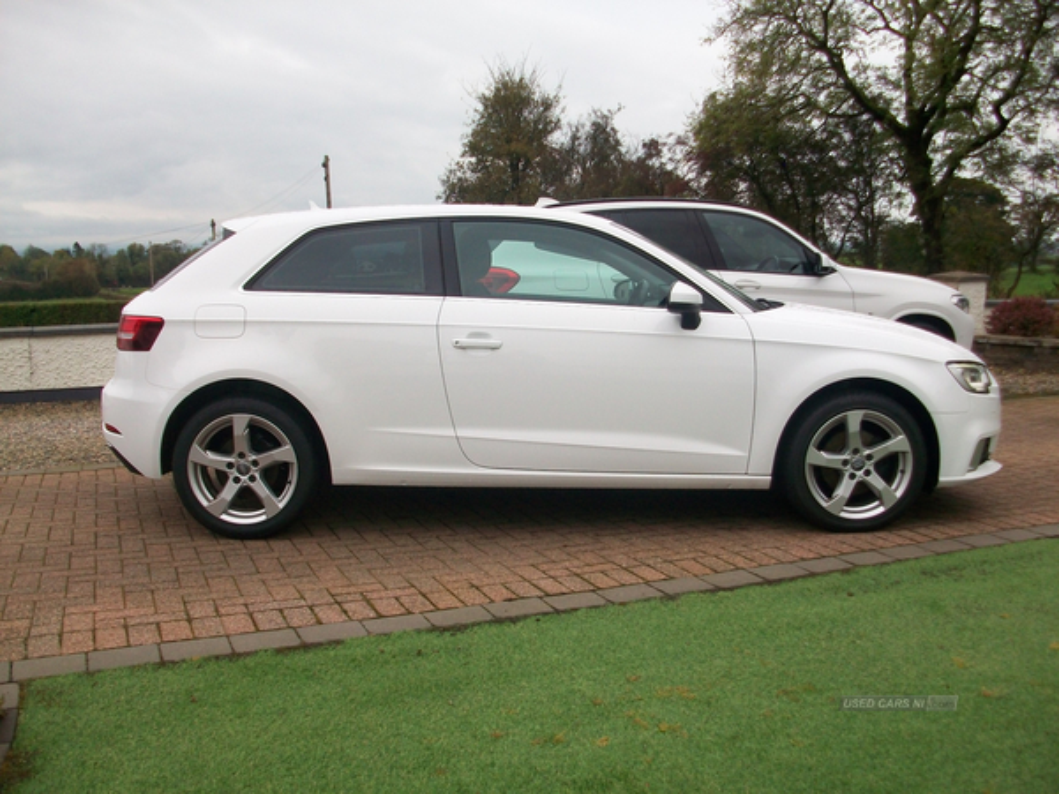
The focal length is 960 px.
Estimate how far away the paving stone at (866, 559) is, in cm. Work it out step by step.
Edge pixels: (839, 556), (893, 560)
Physical size ≈ 26.5 cm
Apparent size = √((893 - 839)² + (560 - 556)²) = 54 px
Depth = focal length · physical size / apparent size = 960 · 26.5 / 54 = 471.1 cm
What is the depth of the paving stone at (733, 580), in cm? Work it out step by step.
Edge pixels: (702, 578), (763, 581)
Physical size ≈ 28.0 cm
Apparent size = √((763 - 702)² + (581 - 578)²) = 61 px
Depth = focal length · physical size / apparent size = 960 · 28.0 / 61 = 440.7 cm
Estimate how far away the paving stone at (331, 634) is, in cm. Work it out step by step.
Edge pixels: (299, 636), (365, 629)
Physical size ≈ 26.0 cm
Apparent size = √((365 - 299)² + (636 - 629)²) = 66 px
Depth = focal length · physical size / apparent size = 960 · 26.0 / 66 = 378.2 cm
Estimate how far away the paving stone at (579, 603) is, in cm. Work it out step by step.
Edge pixels: (549, 605), (603, 598)
Physical size ≈ 23.7 cm
Apparent size = √((603 - 549)² + (605 - 598)²) = 54 px
Depth = focal length · physical size / apparent size = 960 · 23.7 / 54 = 421.3 cm
